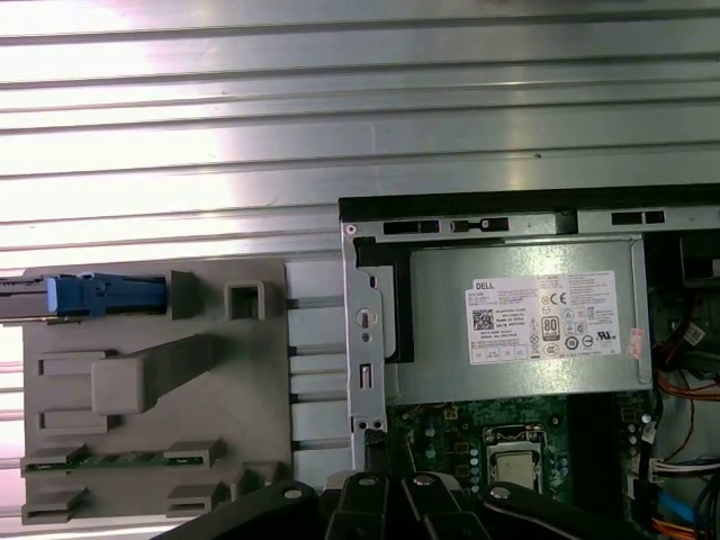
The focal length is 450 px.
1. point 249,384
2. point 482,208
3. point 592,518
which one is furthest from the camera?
point 249,384

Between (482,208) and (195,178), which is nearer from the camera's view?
(482,208)

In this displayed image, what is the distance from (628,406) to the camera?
35.8 cm

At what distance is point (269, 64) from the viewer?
38.3 centimetres

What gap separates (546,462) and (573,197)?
0.242 metres

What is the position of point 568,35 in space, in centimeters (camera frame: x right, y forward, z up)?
(18.5, 39.1, 21.3)

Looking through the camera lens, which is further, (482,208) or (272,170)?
(272,170)

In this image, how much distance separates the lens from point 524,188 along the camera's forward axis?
38.6cm

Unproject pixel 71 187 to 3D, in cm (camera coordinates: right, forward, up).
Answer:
(-24.7, 37.7, 7.6)

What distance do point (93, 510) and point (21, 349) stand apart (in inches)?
5.77

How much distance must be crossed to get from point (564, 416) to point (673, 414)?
0.089 m

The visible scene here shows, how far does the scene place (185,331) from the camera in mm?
367

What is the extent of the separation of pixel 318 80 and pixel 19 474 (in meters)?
0.416

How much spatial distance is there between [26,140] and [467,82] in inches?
15.12

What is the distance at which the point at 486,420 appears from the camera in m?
0.359

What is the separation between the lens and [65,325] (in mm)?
364

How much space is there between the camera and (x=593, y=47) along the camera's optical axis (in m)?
0.391

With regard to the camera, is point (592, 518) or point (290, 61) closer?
point (592, 518)

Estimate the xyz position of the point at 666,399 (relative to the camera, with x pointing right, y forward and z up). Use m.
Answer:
(0.249, 0.358, -0.101)

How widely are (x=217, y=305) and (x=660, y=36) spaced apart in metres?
0.455

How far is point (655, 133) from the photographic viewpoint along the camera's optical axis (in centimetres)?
39.0

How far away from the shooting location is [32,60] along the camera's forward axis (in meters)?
0.379

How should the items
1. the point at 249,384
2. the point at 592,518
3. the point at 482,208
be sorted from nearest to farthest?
the point at 592,518, the point at 482,208, the point at 249,384
